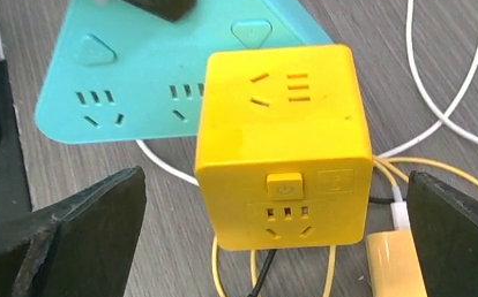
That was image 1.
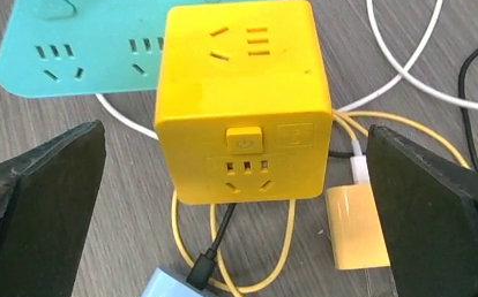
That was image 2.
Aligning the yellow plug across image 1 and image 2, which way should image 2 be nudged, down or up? down
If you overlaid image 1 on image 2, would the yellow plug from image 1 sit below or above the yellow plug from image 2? below
